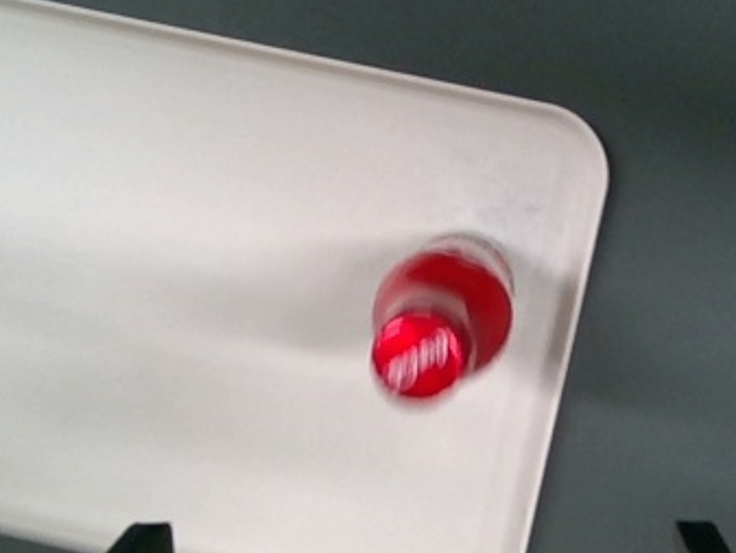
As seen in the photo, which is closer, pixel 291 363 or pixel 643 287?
pixel 643 287

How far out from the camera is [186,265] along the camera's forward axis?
0.43 metres

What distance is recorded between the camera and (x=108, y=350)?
0.44m

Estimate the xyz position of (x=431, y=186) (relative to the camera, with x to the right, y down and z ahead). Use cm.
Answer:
(3.1, -4.4, 40.9)

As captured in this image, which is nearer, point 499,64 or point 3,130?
point 499,64

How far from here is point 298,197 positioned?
0.42 m

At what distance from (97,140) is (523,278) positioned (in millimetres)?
221

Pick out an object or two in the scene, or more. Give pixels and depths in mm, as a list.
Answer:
- tray [40, 291]: 446 mm
- bottle [437, 326]: 274 mm

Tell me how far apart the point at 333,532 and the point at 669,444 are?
0.574 feet

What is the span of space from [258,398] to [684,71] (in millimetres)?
264

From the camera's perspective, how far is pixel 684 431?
1.323 feet

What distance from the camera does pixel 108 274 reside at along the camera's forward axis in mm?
439

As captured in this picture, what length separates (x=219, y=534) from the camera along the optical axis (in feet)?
1.46

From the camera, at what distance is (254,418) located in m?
0.44

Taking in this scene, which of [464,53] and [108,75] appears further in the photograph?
[108,75]

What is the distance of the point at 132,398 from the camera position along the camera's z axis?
44.5cm

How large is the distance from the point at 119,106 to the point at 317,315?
0.467ft

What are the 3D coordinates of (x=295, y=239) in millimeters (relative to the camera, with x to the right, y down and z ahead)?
(-34, -19, 422)
